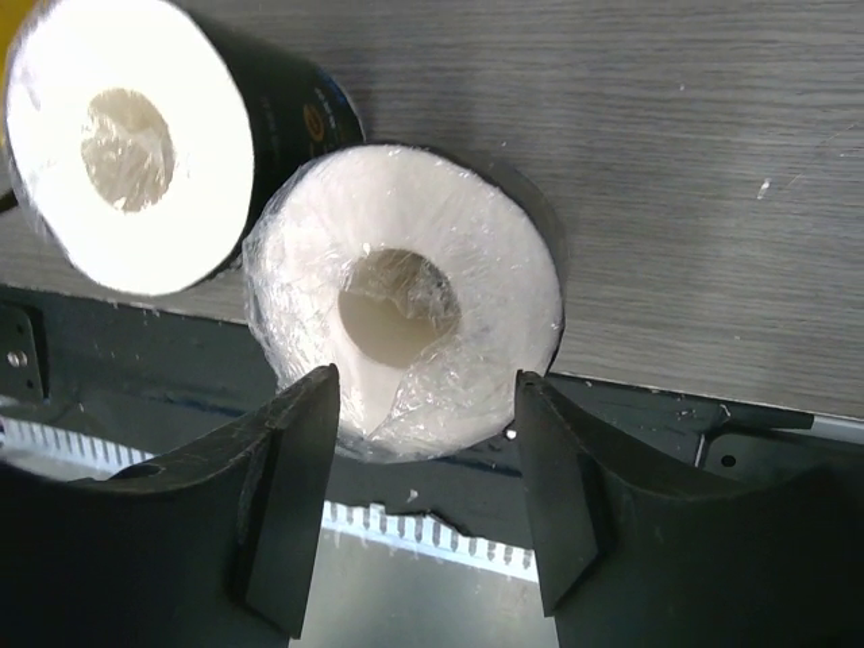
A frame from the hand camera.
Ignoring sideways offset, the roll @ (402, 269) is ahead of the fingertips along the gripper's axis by 3.5 cm.
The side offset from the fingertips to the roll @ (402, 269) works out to 0.7 cm to the left.
